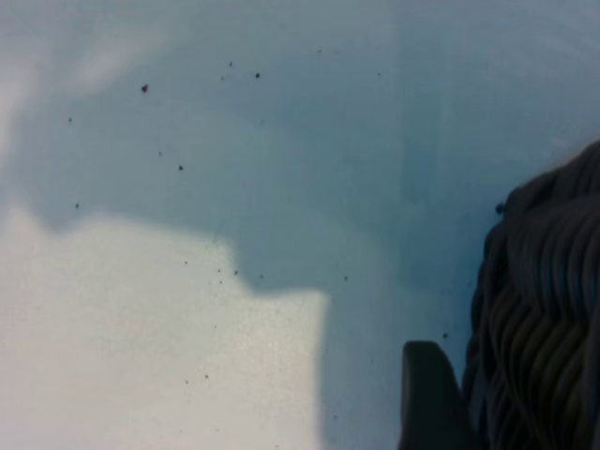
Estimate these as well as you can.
what is distance of the spot at 11,373 to the camera
=> 0.132 m
